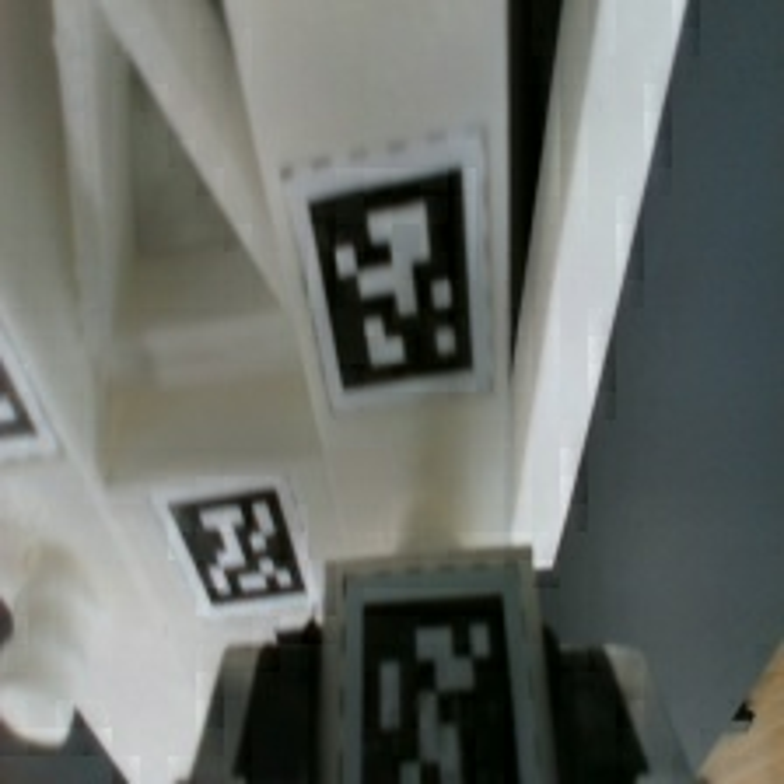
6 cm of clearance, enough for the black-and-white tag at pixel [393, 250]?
Yes.
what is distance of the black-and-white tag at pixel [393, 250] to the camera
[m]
0.074
